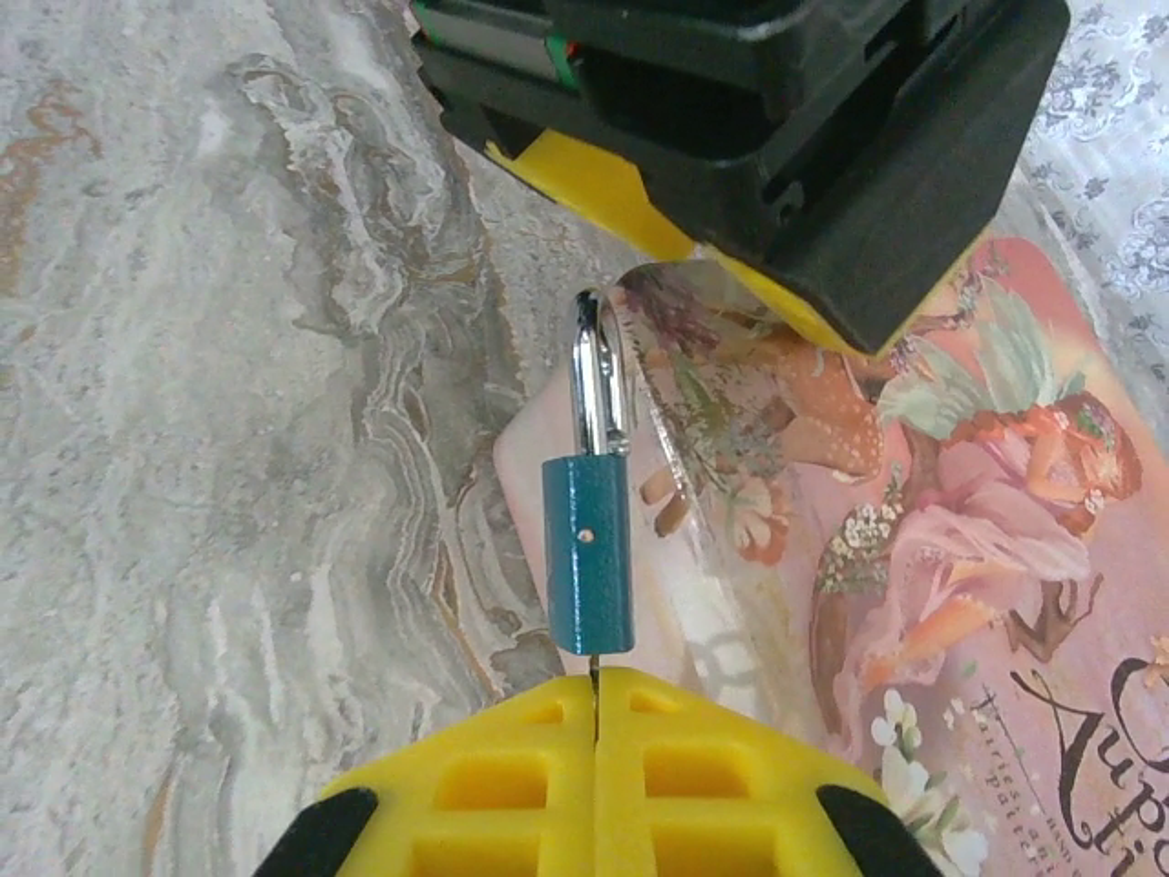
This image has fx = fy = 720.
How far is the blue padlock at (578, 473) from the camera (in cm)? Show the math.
Real span ~ 1.1 cm
Opposite edges: (543, 474), (627, 473)
Apparent span = sqrt((627 - 543)**2 + (474 - 473)**2) = 84 px
Depth = focal length * real span / apparent span = 720 * 1.1 / 84 = 9.4 cm
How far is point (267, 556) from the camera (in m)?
0.178
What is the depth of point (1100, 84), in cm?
40.0
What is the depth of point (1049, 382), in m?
0.187
